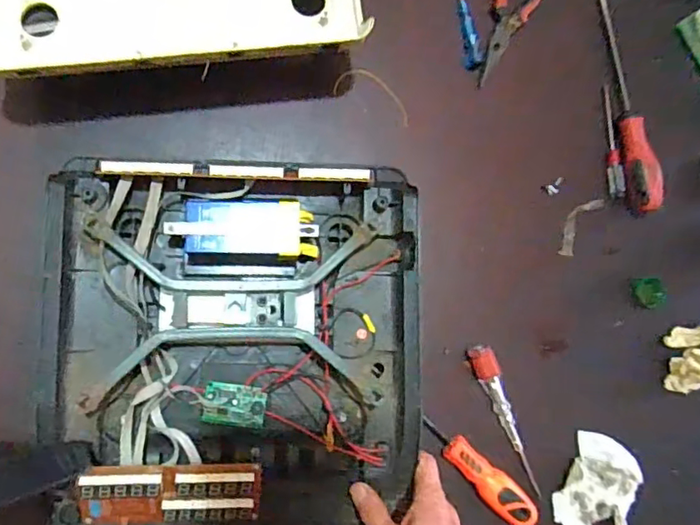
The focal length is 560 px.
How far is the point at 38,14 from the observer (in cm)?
48.2

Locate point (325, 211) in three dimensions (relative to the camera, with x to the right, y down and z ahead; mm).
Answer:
(-25, -49, 542)

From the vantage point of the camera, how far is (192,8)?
1.705ft

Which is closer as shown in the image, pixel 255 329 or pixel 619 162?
pixel 255 329

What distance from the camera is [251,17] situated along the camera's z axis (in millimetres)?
523

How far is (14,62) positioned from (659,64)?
675 millimetres

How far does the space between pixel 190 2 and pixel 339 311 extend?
323mm

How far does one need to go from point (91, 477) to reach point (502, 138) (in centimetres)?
51.0

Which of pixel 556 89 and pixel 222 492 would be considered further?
pixel 556 89

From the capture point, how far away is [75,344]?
0.462 m

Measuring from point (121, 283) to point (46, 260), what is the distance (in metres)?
0.064

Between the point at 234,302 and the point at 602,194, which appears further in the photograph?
the point at 602,194

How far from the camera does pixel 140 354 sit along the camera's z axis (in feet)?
1.492

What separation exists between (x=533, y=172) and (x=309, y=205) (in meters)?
0.246

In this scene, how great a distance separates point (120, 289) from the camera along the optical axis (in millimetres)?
484

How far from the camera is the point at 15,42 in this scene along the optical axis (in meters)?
0.468

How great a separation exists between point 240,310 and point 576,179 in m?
0.381

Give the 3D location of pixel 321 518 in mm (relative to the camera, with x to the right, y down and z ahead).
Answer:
(-28, 244, 531)

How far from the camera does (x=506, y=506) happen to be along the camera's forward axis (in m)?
0.539

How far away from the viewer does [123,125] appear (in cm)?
54.5

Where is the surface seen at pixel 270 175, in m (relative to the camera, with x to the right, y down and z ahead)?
(-0.073, -0.079, 0.505)

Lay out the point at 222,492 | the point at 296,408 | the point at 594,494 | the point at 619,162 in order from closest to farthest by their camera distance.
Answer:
the point at 222,492
the point at 296,408
the point at 594,494
the point at 619,162

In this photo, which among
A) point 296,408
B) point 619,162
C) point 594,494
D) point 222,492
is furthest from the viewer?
point 619,162
